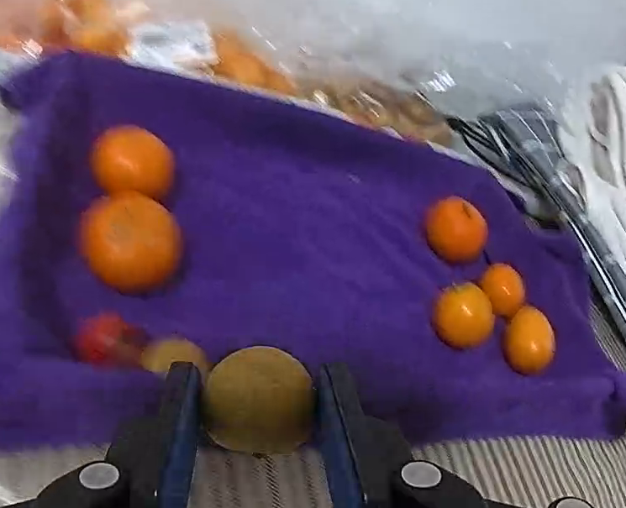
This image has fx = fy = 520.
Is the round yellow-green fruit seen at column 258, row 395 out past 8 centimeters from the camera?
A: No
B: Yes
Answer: B
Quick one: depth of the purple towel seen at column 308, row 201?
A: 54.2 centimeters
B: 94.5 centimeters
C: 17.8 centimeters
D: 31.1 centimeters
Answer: D
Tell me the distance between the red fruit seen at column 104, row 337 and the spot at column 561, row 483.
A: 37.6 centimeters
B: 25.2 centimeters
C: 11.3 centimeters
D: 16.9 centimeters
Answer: B
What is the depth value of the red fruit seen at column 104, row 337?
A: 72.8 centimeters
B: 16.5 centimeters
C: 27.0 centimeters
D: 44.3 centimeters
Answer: B
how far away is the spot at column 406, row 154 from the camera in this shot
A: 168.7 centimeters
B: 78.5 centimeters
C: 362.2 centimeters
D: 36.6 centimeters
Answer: D
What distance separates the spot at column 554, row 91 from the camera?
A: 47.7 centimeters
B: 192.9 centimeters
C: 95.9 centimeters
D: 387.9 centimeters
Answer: A
